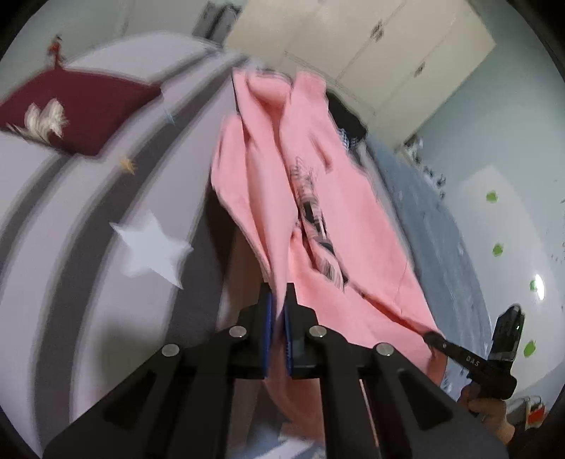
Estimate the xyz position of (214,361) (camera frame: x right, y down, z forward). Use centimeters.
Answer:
(-2.2, 4.4, 6.3)

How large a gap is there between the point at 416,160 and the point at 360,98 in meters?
0.668

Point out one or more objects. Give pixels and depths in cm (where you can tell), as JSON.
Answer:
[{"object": "folded maroon garment", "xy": [74, 113]}, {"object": "white star", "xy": [152, 247], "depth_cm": 15.4}, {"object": "bed", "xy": [71, 226]}]

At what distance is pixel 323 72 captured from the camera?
3.723 feet

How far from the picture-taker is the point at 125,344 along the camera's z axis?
106mm

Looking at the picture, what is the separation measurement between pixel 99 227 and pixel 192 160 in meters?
0.130

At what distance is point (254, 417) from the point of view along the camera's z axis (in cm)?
11.9

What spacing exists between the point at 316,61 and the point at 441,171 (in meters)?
1.346

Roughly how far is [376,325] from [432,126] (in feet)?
7.774

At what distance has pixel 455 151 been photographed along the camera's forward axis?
132.1 cm

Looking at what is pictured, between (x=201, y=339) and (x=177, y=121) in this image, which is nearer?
(x=201, y=339)

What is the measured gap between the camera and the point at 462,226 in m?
1.104

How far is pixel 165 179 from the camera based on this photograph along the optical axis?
19.5 centimetres

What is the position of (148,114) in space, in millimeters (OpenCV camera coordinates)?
(-180, -164, 232)

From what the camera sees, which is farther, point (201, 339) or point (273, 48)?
point (273, 48)

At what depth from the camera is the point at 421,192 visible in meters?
0.857

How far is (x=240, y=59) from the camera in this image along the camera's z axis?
613 millimetres

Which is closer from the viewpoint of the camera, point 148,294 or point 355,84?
point 148,294
